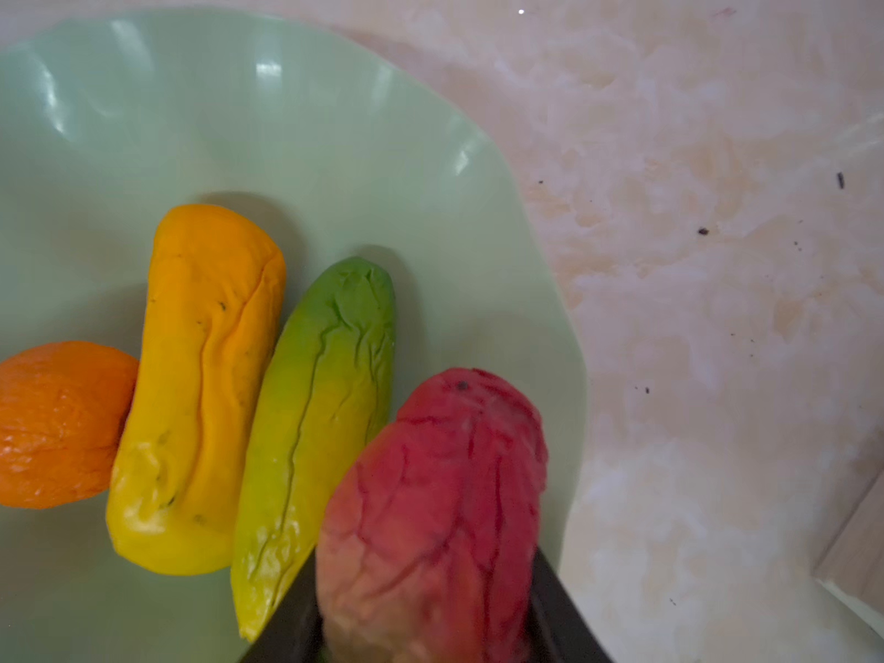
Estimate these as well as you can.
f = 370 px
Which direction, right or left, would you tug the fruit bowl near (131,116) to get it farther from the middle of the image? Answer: left
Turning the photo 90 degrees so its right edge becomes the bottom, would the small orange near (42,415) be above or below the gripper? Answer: above
